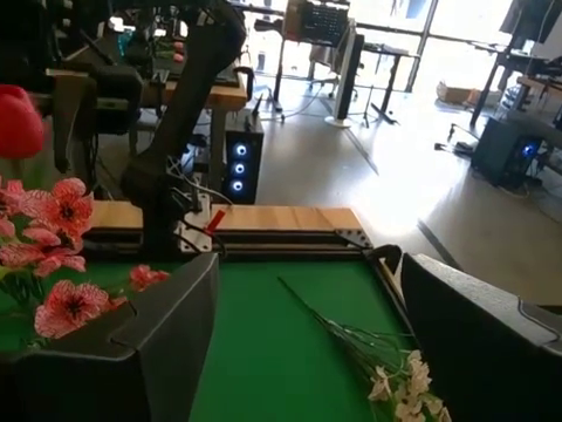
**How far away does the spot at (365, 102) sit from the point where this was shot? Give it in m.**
Roughly 4.697 meters.

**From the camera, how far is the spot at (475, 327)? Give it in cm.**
Roughly 7.4 centimeters.

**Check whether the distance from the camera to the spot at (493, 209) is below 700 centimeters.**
Yes.

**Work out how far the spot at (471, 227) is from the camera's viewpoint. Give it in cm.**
Roughly 268.7 centimeters.

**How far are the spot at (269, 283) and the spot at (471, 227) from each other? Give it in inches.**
Roughly 97.5 inches.

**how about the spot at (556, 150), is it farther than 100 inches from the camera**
Yes.

